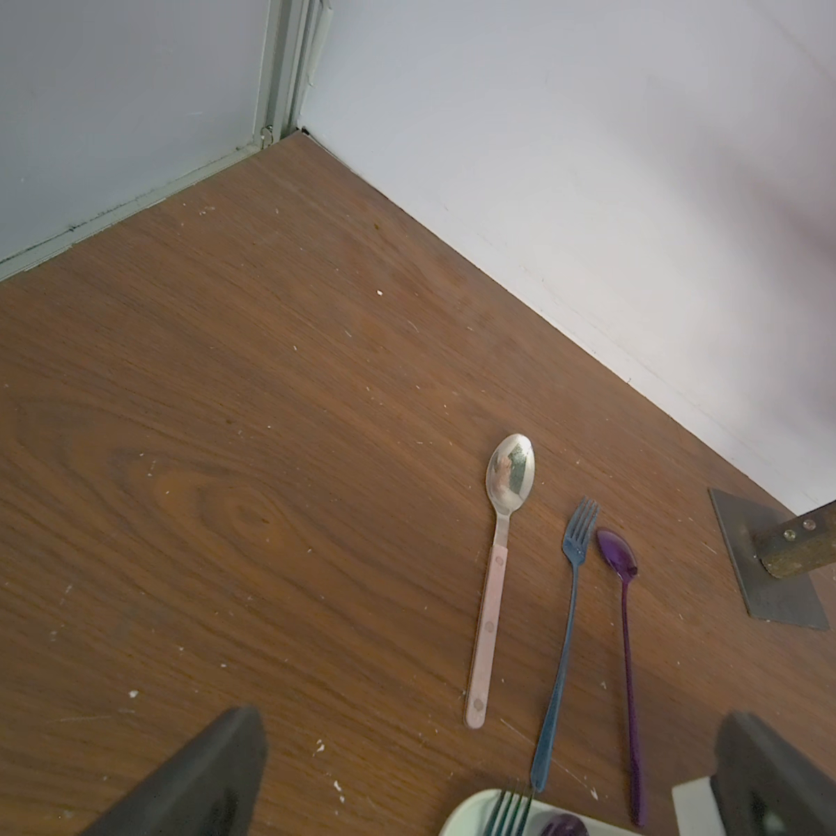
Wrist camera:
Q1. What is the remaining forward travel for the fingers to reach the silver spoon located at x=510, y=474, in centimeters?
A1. Around 28.0 cm

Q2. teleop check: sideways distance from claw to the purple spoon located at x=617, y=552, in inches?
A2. Right by 4.7 in

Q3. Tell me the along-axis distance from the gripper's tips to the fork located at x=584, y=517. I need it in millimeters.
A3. Around 304 mm

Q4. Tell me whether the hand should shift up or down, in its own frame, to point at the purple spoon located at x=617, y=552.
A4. Down

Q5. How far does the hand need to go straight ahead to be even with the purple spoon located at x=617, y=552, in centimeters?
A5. Around 27.9 cm

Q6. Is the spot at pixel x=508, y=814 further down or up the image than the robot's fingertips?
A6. Down

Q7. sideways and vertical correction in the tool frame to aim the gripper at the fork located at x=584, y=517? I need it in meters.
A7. Right by 0.093 m, down by 0.160 m

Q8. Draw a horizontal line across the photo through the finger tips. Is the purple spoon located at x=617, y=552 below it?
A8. No

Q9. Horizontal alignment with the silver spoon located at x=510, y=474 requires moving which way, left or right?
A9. Right

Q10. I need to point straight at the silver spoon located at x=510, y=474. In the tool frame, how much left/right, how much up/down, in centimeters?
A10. Right by 2.1 cm, down by 10.4 cm

